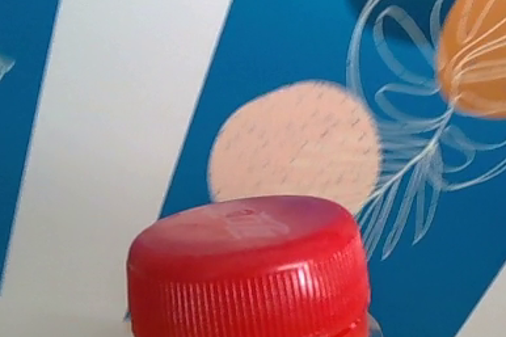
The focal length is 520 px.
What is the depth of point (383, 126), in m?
0.507
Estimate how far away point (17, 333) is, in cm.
53.4
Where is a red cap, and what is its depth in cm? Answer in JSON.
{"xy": [248, 290], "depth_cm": 6.4}
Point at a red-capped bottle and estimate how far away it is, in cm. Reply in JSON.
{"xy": [256, 333], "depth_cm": 6.4}
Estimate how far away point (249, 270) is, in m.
0.064
